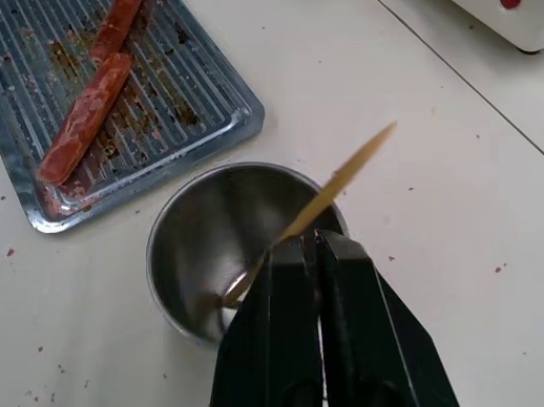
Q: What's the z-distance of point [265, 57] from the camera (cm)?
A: 30.6 centimetres
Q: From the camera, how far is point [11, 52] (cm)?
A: 30.2 centimetres
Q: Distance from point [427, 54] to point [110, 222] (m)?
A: 0.250 metres
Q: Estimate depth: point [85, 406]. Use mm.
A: 197 millimetres
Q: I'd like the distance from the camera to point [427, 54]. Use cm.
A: 30.5 centimetres
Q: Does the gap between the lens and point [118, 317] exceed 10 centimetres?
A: yep
